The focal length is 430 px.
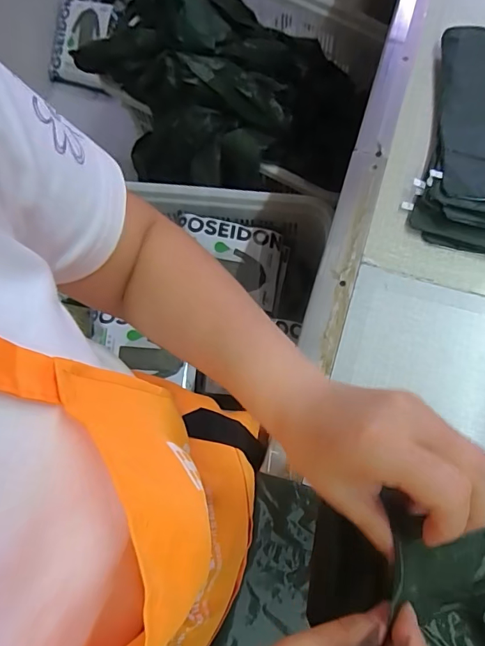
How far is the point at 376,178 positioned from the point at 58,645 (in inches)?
24.02

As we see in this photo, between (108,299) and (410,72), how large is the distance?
0.595 m

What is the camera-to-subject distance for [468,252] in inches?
21.66

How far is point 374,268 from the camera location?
555 millimetres

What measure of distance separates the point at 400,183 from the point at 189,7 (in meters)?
0.734

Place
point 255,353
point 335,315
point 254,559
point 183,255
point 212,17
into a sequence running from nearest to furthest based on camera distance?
point 255,353, point 183,255, point 254,559, point 335,315, point 212,17

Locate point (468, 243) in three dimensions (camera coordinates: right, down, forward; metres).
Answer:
(0.304, -0.095, 0.551)

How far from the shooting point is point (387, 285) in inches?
21.37

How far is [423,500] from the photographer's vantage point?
0.521 ft

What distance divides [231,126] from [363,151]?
1.896 ft

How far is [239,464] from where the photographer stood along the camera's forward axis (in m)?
0.417

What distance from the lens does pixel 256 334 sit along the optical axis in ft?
0.905

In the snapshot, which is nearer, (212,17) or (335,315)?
(335,315)

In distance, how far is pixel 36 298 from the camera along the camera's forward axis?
8.21 inches

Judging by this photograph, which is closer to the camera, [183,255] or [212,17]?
[183,255]

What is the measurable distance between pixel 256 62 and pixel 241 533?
3.872 ft

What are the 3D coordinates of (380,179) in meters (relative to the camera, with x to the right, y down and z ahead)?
(0.199, -0.184, 0.609)

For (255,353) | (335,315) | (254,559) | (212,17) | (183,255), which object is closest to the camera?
(255,353)

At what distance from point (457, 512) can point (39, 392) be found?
17.8cm

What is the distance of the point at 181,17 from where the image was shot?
110.0 centimetres

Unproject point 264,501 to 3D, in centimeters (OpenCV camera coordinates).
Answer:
(2.9, 20.2, 43.7)

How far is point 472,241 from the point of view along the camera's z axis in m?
0.550

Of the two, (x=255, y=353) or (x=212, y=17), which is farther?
(x=212, y=17)
